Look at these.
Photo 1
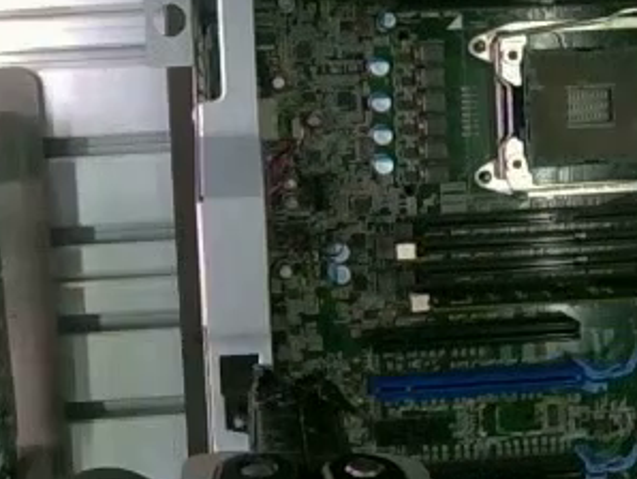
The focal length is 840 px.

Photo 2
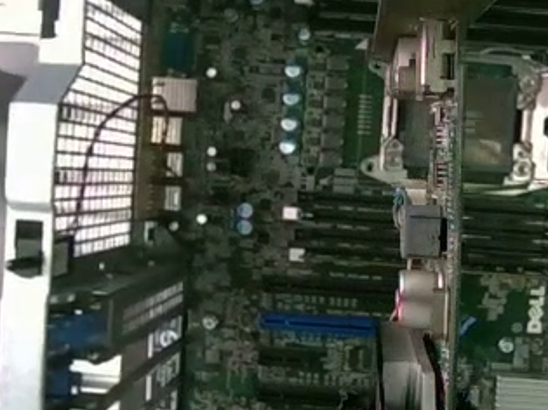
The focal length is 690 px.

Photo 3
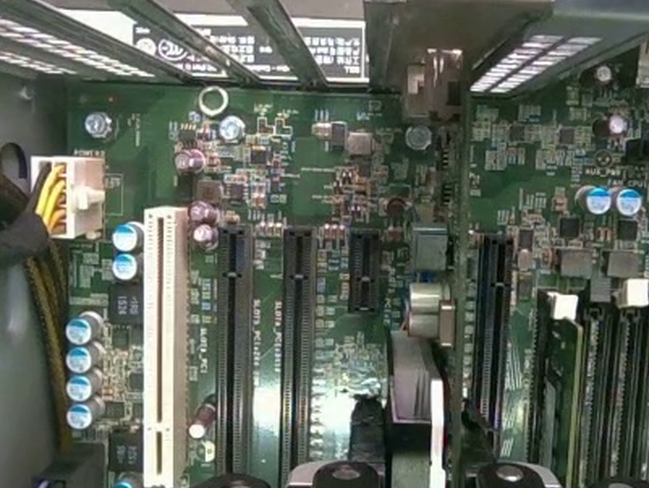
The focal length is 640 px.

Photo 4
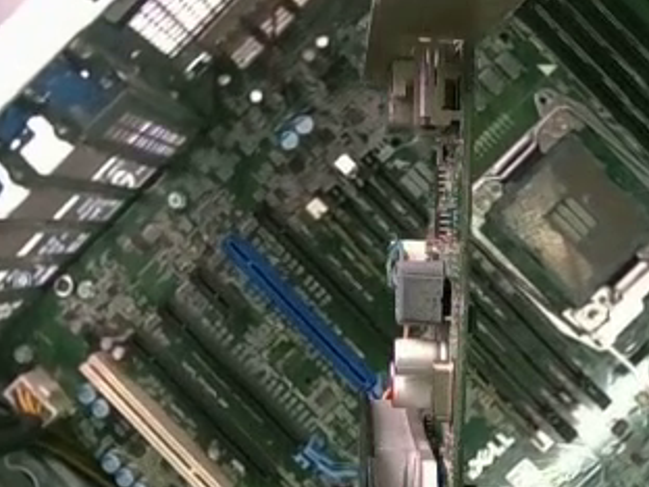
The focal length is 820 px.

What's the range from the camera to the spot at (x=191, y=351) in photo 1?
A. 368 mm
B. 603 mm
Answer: A. 368 mm
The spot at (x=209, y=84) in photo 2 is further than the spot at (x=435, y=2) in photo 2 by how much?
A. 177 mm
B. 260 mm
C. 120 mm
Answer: B. 260 mm
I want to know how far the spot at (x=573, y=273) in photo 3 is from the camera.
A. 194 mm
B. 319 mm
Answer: A. 194 mm
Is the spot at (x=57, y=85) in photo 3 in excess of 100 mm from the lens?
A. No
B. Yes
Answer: B. Yes
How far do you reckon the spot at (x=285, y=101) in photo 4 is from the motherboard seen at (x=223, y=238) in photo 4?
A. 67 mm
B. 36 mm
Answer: A. 67 mm
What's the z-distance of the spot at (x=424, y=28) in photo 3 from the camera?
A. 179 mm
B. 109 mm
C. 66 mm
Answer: B. 109 mm
